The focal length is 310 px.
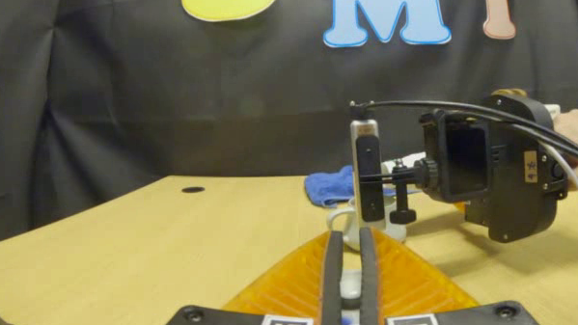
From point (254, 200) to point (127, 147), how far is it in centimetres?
49.1

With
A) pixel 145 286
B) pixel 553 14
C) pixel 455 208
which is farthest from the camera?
pixel 553 14

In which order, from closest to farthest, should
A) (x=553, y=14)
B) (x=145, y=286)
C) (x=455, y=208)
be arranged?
(x=145, y=286), (x=455, y=208), (x=553, y=14)

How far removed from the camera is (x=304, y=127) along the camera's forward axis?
0.830 metres

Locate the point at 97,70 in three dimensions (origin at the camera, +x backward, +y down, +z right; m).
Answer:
(-0.803, -0.272, -0.618)

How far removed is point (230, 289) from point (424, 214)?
344 millimetres

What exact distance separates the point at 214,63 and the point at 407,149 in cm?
59.8

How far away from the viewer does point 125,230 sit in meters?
0.500

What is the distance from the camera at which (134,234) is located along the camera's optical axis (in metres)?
0.482

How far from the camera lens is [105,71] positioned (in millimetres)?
809

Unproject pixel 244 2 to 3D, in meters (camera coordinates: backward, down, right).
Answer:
(-0.738, -0.478, -0.141)

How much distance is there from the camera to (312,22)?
0.745 metres

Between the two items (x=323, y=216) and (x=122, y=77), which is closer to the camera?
(x=323, y=216)

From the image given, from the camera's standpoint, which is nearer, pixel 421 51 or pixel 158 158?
pixel 421 51

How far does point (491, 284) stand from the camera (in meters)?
0.259

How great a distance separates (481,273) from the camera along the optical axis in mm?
287

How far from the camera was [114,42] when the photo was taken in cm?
78.6

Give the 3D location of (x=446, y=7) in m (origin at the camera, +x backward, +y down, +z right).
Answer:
(-0.702, -0.494, 0.442)

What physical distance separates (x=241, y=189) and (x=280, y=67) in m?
0.372

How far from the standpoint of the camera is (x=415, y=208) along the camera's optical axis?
529 mm

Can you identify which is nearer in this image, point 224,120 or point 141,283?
point 141,283

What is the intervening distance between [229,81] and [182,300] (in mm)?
656

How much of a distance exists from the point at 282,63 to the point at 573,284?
808mm
